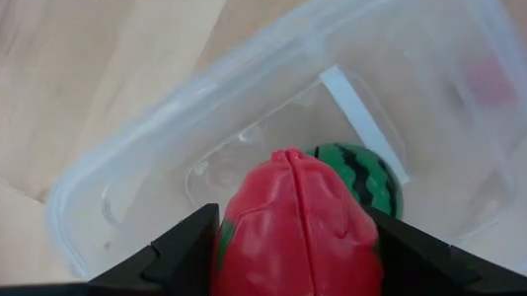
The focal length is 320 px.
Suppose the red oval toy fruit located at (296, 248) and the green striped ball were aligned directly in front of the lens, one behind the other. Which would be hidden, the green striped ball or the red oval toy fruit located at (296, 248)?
the green striped ball

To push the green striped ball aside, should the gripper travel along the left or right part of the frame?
right

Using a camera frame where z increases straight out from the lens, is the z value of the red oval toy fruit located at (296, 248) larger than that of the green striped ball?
no

